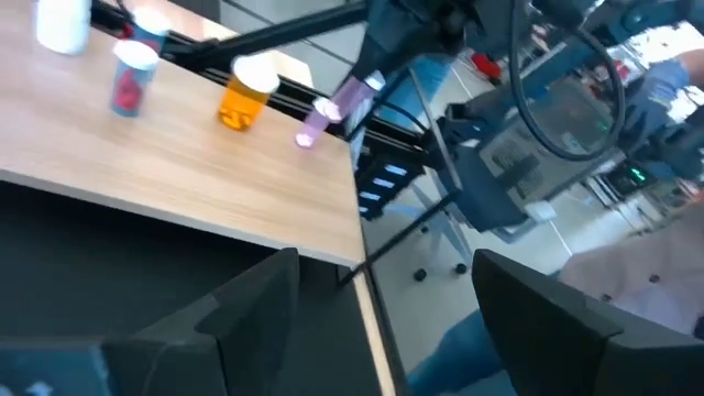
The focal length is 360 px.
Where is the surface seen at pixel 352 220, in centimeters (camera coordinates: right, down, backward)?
(-0.3, 2.2, -40.8)

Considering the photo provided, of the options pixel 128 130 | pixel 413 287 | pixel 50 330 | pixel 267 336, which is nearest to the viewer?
pixel 267 336

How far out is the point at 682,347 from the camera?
0.150 feet

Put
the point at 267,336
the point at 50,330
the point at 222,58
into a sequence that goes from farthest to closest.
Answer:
1. the point at 222,58
2. the point at 50,330
3. the point at 267,336

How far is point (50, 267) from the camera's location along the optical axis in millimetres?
252

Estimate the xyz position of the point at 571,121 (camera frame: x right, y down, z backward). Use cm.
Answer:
(103.7, -38.2, -169.4)

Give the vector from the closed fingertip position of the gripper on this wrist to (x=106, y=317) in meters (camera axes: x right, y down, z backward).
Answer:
(-0.190, 0.065, -0.145)

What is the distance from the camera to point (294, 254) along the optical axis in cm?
10.1

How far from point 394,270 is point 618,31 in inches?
55.73

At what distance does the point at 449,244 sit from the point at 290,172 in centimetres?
192.9

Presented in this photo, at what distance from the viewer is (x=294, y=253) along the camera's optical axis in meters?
0.102

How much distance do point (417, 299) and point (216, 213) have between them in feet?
5.193

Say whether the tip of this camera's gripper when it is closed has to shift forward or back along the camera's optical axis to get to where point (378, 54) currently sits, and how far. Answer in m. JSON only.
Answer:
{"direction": "forward", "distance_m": 0.192}

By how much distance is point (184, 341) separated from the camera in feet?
0.184

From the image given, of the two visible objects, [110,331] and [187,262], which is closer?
[110,331]

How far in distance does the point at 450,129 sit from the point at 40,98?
0.579 meters

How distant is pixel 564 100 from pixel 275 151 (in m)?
1.780

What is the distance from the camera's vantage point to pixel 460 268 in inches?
83.51

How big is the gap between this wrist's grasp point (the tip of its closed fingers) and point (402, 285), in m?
1.706

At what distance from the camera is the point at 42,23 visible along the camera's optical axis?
0.971ft

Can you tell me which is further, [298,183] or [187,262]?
[298,183]

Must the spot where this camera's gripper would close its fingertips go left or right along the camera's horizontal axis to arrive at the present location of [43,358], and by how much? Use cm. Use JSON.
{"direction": "left", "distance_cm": 4.1}

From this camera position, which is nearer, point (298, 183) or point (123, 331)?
point (123, 331)

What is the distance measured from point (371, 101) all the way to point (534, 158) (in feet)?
5.040

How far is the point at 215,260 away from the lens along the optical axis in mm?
330

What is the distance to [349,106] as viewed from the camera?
1.256 feet

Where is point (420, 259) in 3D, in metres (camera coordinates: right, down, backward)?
(0.360, 0.318, -1.960)
